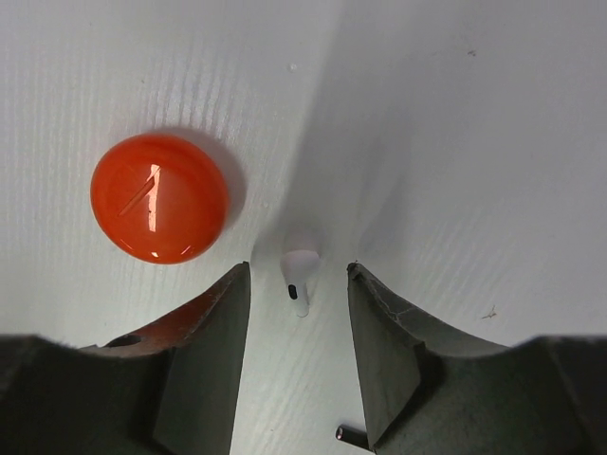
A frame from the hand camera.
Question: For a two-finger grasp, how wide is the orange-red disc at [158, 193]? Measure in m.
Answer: That'd be about 0.05 metres.

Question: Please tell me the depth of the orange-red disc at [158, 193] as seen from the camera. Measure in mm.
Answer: Somewhere near 127 millimetres.

